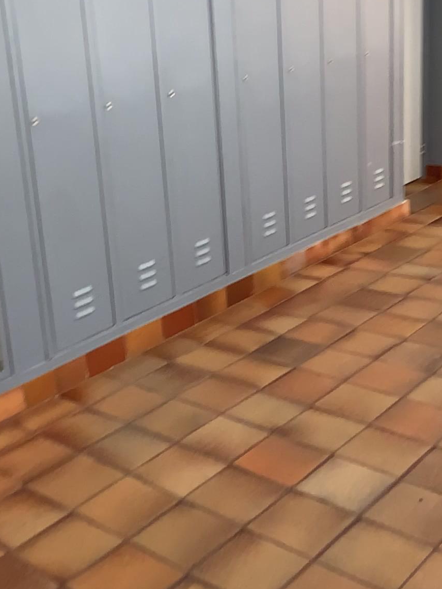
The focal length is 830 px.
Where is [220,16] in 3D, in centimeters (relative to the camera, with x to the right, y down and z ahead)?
(0, -138, 399)

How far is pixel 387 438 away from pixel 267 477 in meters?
0.49

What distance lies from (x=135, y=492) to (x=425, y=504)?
0.93 m

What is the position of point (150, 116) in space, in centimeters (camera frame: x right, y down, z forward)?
(-32, -81, 372)

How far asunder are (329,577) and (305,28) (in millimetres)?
3171

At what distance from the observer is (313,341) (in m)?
3.94

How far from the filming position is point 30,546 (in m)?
2.57

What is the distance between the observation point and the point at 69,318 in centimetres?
355

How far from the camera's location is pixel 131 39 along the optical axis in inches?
139

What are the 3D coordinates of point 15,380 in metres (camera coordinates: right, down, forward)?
(-0.82, 0.34, 3.30)

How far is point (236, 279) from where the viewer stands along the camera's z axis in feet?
14.7

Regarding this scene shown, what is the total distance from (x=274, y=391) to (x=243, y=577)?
45.4 inches

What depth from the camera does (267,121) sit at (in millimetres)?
4446

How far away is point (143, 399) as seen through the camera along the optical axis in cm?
346

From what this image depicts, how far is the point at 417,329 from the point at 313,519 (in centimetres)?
158

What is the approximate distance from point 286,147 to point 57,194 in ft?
5.60

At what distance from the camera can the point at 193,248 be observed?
162 inches

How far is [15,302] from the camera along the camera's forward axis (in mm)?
3235
